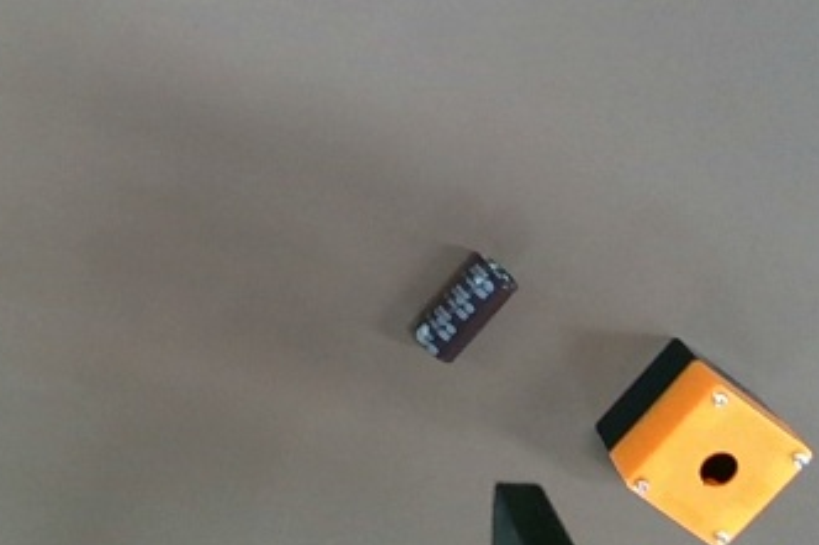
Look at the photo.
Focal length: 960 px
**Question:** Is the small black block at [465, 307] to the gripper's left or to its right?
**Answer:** right

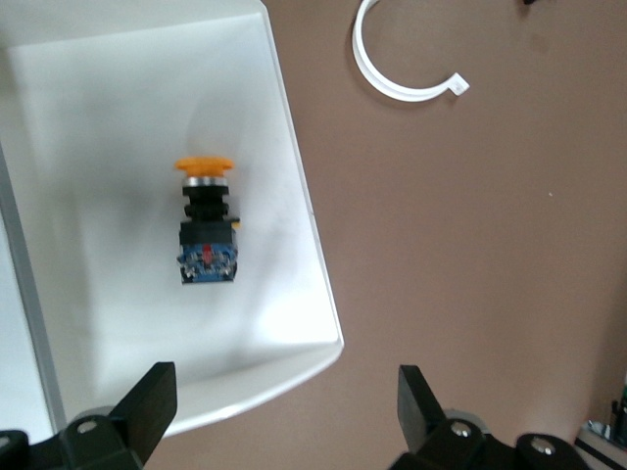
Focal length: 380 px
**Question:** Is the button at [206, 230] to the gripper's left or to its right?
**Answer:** left

